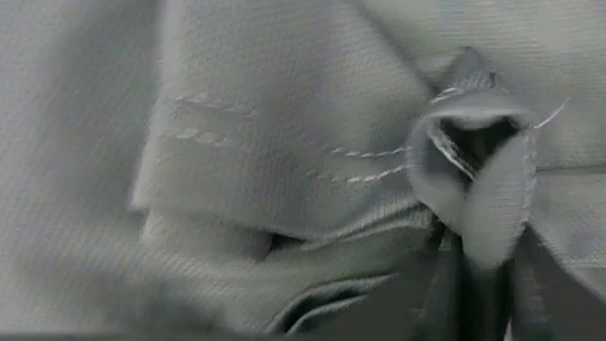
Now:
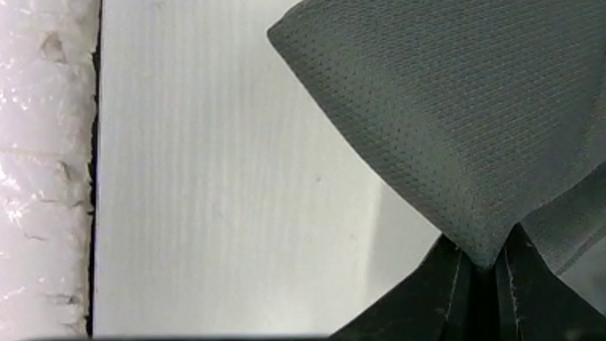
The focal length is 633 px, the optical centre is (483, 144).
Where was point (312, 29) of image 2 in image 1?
moved
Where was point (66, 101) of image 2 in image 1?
out of view
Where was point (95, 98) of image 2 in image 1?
out of view
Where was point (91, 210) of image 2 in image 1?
out of view
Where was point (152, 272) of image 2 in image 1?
out of view
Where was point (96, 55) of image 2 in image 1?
out of view
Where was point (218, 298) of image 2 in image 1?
out of view
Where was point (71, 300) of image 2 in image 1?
out of view
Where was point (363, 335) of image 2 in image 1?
on the gripper
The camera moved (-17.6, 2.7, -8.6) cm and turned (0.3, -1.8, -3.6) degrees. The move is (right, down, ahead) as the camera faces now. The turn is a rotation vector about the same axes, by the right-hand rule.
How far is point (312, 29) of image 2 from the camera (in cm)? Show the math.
Match in image 1: it moved, so can't triangulate
Depth by eye ≈ 12.3 cm
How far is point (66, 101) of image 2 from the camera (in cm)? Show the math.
Match in image 1: out of view, so can't triangulate
Depth by eye ≈ 22.1 cm
